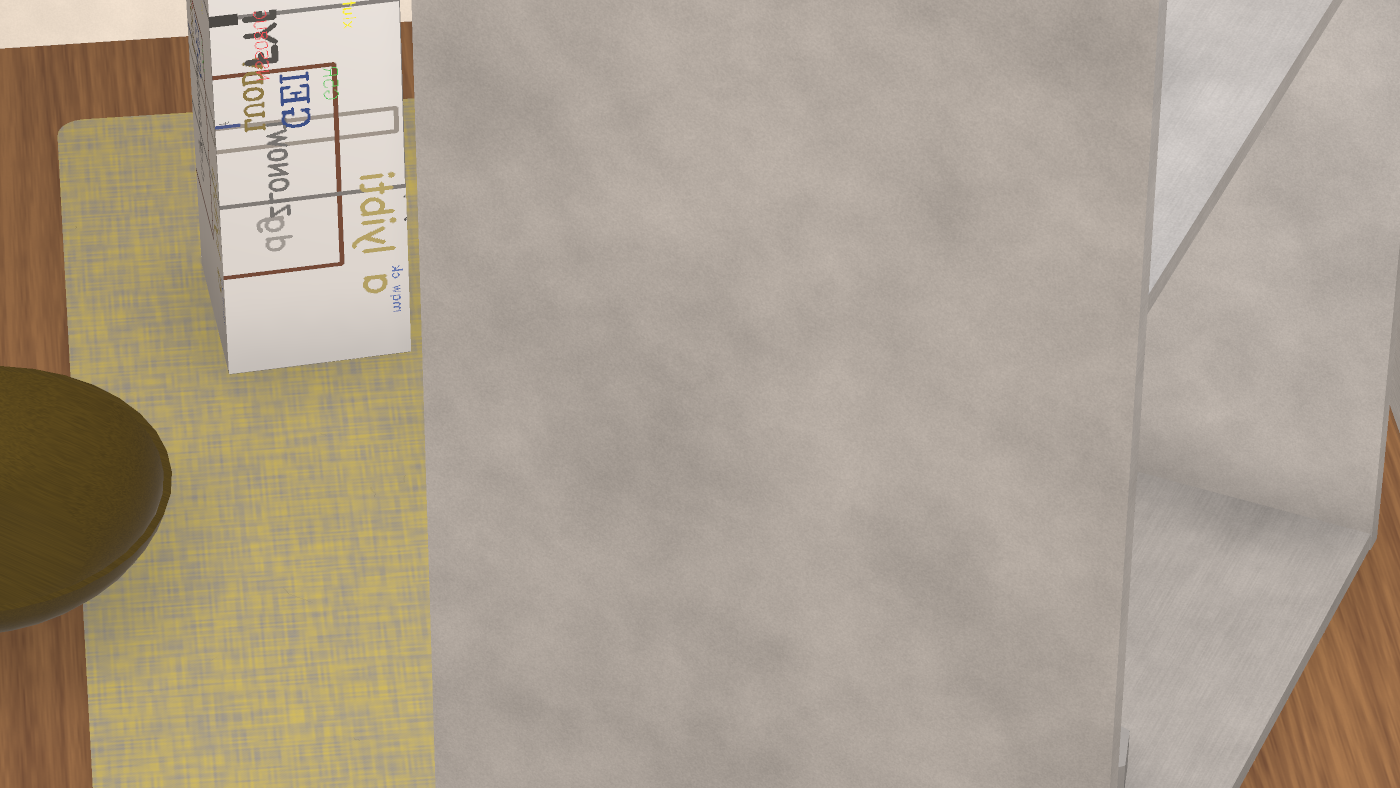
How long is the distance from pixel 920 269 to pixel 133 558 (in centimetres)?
42.8

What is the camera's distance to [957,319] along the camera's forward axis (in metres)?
1.792

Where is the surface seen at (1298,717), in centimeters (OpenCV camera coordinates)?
(21.2, 11.5, 209.2)

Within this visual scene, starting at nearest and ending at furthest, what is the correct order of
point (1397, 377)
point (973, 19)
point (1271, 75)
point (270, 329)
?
point (973, 19) → point (1271, 75) → point (270, 329) → point (1397, 377)

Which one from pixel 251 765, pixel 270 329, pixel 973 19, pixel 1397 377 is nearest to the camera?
pixel 973 19

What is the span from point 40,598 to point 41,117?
352 mm

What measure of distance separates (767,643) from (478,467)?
10.9 centimetres

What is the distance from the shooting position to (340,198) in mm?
2203

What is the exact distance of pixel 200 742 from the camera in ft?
6.808

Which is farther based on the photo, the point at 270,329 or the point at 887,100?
the point at 270,329

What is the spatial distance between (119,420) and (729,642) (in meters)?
0.350

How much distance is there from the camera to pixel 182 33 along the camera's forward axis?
2.581 m

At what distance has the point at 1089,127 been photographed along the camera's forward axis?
1730 millimetres

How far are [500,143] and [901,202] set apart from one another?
0.134m

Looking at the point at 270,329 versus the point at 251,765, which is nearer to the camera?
the point at 251,765

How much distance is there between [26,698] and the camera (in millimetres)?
2097

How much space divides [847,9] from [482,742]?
0.354 m

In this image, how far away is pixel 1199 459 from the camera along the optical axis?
2.171 meters

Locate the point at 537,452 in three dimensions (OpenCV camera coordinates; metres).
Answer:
(-0.052, 0.019, 1.896)

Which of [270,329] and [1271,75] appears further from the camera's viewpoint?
[270,329]

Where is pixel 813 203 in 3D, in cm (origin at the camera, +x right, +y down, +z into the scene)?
(3.4, -5.8, 178.9)

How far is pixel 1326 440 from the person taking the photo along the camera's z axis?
7.025 feet

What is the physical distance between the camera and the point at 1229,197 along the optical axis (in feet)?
6.876
